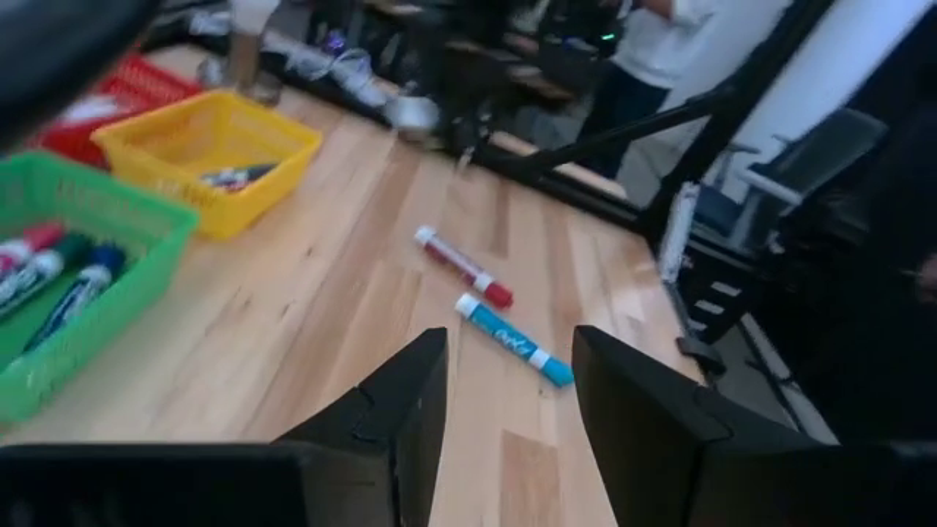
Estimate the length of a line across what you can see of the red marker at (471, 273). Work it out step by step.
Physical size: about 12.1 cm
Edges: (417, 230), (510, 304)
Size in the image = sqrt((510 - 417)^2 + (304 - 230)^2) = 119 px
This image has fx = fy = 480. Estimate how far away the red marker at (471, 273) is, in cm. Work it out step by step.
Distance from the camera = focal length * physical size / size in the image = 480 * 12.1 / 119 = 48.8 cm
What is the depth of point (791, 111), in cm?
301.2
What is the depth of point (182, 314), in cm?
32.1
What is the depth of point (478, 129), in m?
0.715
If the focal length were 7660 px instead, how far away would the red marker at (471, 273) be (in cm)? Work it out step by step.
Distance from the camera = focal length * physical size / size in the image = 7660 * 12.1 / 119 = 778.9 cm
